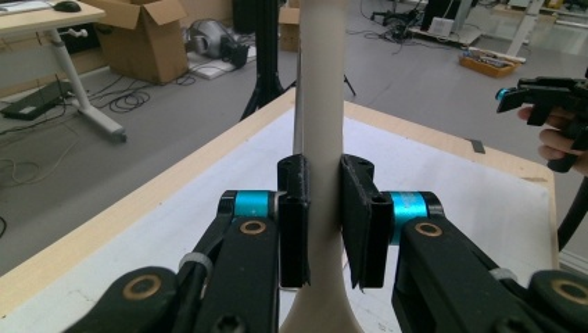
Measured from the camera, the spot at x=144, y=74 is 2.12 meters away.
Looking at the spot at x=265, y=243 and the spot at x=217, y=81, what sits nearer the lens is the spot at x=265, y=243.
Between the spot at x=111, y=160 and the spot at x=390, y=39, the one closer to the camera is the spot at x=111, y=160.
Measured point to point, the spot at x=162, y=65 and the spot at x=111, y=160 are 0.88 meters apart.
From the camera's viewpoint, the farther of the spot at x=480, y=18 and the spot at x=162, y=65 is the spot at x=480, y=18.
